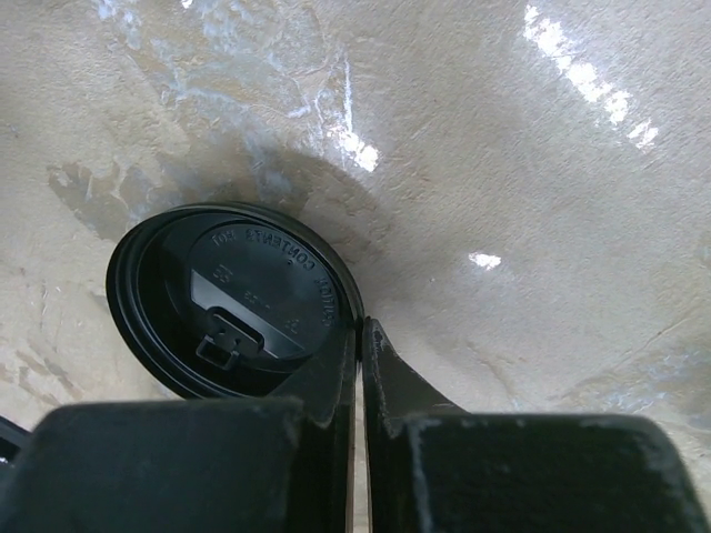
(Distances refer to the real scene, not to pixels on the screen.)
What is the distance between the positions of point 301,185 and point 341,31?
0.048 meters

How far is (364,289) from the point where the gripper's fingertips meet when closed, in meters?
0.019

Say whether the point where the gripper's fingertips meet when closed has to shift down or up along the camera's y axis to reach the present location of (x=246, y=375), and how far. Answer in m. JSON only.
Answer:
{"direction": "down", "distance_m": 0.023}

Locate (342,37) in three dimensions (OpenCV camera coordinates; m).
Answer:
(-0.006, -0.066, 0.121)

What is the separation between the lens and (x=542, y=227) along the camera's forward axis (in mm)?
139

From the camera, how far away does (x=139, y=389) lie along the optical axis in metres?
0.221

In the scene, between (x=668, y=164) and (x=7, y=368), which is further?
(x=7, y=368)

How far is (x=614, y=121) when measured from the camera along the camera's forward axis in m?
0.120

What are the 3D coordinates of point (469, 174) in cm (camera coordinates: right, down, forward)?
(3.2, -3.0, 13.5)

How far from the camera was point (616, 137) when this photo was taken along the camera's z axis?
0.399 ft

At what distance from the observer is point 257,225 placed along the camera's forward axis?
0.469 feet

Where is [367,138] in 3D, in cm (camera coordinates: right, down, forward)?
(0.1, -4.2, 13.5)

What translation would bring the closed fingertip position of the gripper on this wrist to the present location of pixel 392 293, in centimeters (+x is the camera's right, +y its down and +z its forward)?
(1.2, -1.0, 1.3)

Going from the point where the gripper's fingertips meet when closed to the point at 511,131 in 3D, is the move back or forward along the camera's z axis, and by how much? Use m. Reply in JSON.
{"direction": "back", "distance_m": 0.023}

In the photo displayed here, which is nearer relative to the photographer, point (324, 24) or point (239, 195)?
point (324, 24)

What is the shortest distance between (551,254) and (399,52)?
79 mm

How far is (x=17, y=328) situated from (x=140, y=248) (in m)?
0.121

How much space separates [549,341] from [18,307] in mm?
237

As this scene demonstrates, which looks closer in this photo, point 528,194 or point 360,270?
point 528,194

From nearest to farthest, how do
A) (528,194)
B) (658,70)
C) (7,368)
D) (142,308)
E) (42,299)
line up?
(658,70), (528,194), (142,308), (42,299), (7,368)

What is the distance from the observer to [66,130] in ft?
0.500

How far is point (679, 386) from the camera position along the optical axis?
161mm

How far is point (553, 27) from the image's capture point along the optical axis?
0.111 metres

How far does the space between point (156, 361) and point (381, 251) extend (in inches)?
3.76

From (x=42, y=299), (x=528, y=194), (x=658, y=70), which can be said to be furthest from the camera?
(x=42, y=299)

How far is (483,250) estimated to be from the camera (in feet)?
0.482

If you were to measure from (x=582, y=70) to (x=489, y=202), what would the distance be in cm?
4.3
